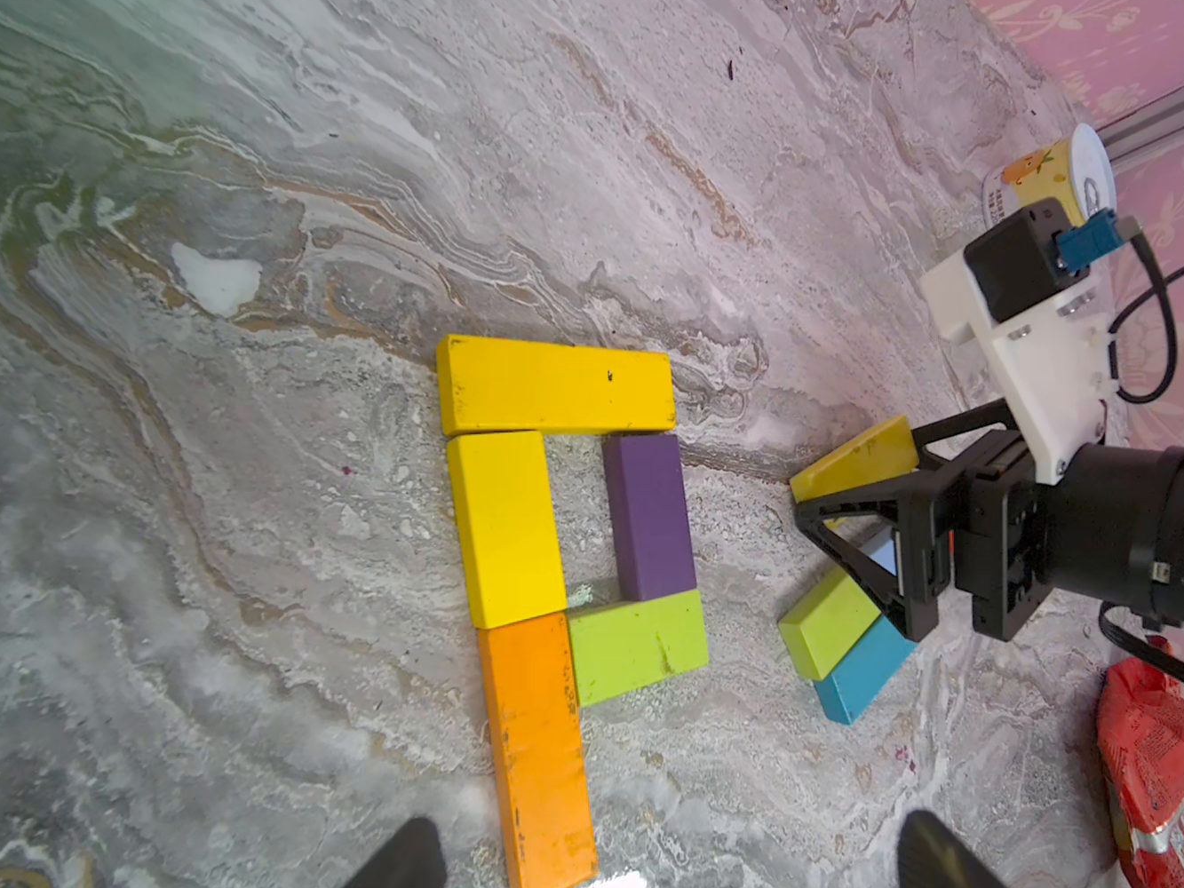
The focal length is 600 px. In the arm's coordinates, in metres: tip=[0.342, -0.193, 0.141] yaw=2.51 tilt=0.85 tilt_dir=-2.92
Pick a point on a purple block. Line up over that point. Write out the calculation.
Purple block: pixel (646, 516)
Going straight down, the gripper lands at: (439, 712)
Error right in the image ≈ 0.072 m
Error up in the image ≈ 0.064 m
Image right, in the arm's axes = (cos(yaw), sin(yaw)) = (cos(2.51), sin(2.51)) = (-0.807, 0.590)
Image up, in the arm's axes = (-sin(yaw), cos(yaw)) = (-0.590, -0.807)
Move = error right × image right + error up × image up = 0.072 × (-0.807, 0.590) + 0.064 × (-0.590, -0.807) = (-0.096, -0.009) m
Target = tip + move = (0.342, -0.193) + (-0.096, -0.009) = (0.246, -0.202) m
Length of the move = √((-0.096)² + (-0.009)²) = 0.096 m
Already lined up (within 0.02 m)? 0.096 ≥ 0.02, so no
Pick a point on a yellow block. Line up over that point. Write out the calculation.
Yellow block: pixel (855, 460)
Going straight down, the gripper lands at: (439, 712)
Error right in the image ≈ 0.201 m
Error up in the image ≈ 0.100 m
Image right, in the arm's axes = (cos(yaw), sin(yaw)) = (cos(2.51), sin(2.51)) = (-0.807, 0.590)
Image up, in the arm's axes = (-sin(yaw), cos(yaw)) = (-0.590, -0.807)
Move = error right × image right + error up × image up = 0.201 × (-0.807, 0.590) + 0.100 × (-0.590, -0.807) = (-0.221, 0.038) m
Target = tip + move = (0.342, -0.193) + (-0.221, 0.038) = (0.121, -0.155) m
Length of the move = √((-0.221)² + 0.038²) = 0.224 m
Already lined up (within 0.02 m)? 0.224 ≥ 0.02, so no
